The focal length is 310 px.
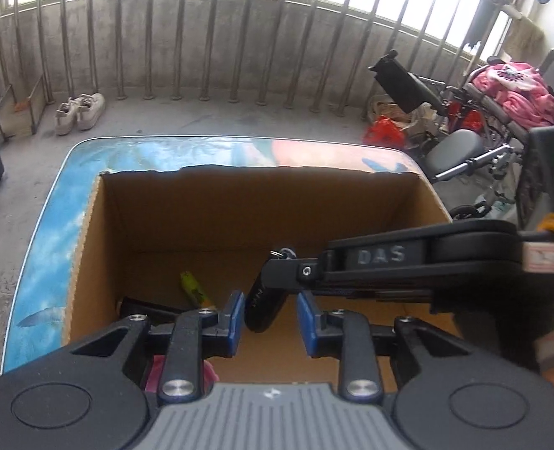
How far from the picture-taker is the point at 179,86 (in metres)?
1.464

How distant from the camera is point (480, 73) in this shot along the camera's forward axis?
1.024 metres

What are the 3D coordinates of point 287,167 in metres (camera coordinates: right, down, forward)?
(0.009, -0.049, 0.263)

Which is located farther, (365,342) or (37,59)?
(37,59)

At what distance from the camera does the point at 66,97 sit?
4.299 feet

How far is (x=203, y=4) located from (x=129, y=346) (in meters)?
1.540

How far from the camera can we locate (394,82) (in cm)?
97.2

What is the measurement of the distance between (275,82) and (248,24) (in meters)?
0.363

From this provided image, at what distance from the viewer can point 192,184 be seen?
25.6cm

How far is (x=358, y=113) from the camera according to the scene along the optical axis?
67.18 inches

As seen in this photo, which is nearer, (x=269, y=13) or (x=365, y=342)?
(x=365, y=342)

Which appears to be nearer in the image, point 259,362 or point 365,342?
point 365,342

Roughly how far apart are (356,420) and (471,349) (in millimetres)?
39

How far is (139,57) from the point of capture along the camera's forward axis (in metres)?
1.299

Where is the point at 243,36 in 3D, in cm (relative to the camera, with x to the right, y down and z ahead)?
(-15.9, -91.6, 131.3)

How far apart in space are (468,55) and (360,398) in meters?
2.016

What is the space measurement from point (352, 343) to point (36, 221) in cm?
109.9

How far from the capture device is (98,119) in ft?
4.113

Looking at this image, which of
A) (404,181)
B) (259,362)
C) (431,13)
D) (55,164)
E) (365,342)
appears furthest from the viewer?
(431,13)

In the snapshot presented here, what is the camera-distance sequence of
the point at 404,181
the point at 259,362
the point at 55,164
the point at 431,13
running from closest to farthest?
1. the point at 259,362
2. the point at 404,181
3. the point at 55,164
4. the point at 431,13

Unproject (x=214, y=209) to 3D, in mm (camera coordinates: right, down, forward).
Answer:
(-57, -14, 283)

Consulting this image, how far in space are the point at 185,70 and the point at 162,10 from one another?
1.166ft

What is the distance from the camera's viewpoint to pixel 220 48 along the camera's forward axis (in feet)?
4.425
